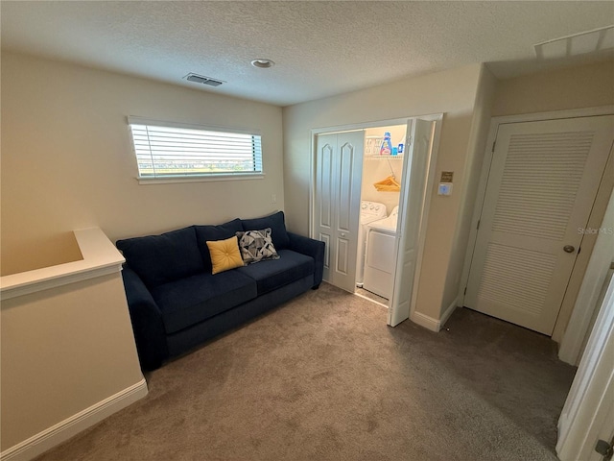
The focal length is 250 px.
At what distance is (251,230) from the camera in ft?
9.90

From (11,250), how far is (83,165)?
828mm

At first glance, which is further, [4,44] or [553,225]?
[553,225]

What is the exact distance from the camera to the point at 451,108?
2029mm

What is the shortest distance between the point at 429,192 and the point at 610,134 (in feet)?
4.33

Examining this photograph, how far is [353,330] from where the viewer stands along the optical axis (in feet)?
7.96

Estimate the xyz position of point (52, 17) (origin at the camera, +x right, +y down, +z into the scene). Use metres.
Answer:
(-1.35, -1.13, 1.30)

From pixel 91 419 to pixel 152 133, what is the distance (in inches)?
91.7

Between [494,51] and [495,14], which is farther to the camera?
[494,51]

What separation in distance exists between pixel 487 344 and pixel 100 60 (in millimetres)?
3992

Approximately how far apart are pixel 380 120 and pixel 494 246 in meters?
1.74

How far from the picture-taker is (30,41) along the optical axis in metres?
1.57

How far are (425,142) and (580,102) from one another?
1.17 m

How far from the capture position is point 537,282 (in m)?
2.35

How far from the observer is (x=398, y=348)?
7.26ft

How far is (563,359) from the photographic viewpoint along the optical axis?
81.4 inches

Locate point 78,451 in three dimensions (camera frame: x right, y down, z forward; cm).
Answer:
(-129, 125, 138)

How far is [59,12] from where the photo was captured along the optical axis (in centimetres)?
126

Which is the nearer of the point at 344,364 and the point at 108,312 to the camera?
the point at 108,312

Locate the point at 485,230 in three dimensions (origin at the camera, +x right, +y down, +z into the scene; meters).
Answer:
(1.86, 0.00, 2.55)

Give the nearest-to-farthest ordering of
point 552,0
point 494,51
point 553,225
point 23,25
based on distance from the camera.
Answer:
1. point 552,0
2. point 23,25
3. point 494,51
4. point 553,225

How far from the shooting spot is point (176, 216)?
8.86 ft

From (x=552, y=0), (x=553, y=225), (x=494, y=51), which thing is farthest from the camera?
(x=553, y=225)
